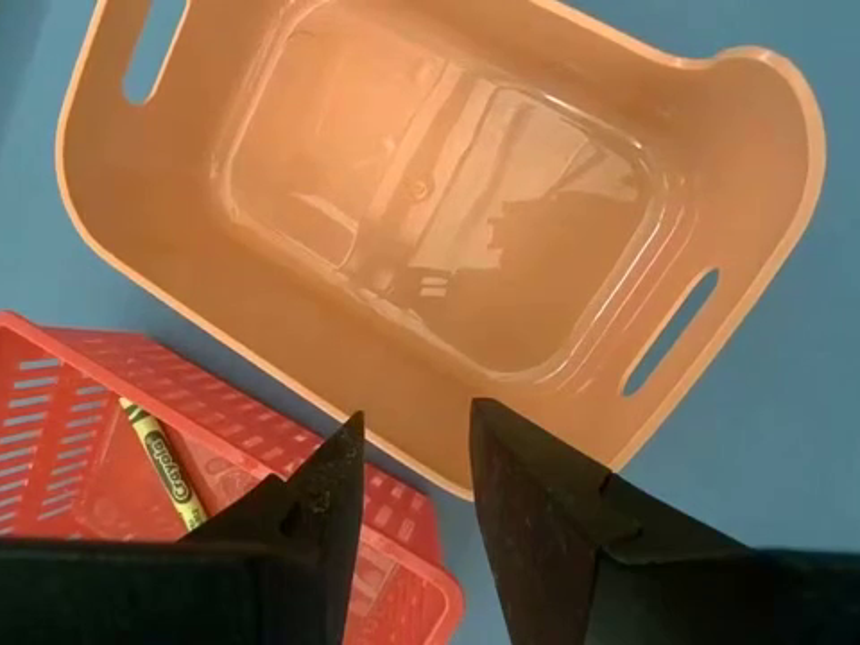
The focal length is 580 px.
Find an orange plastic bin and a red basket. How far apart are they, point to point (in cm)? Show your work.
Orange plastic bin: pixel (429, 189), depth ≈ 17.8 cm
Red basket: pixel (51, 477), depth ≈ 22.2 cm
Offset across the image ≈ 17.1 cm
Depth offset = 22.2 − 17.8 = 4.4 cm
Distance = √(offset across the image² + depth offset²) = √(17.1² + 4.4²) = 17.7 cm
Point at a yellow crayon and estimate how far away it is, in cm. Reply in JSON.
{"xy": [190, 500], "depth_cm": 22.0}
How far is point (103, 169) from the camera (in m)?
0.159
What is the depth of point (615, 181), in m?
0.162
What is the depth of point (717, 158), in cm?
13.6
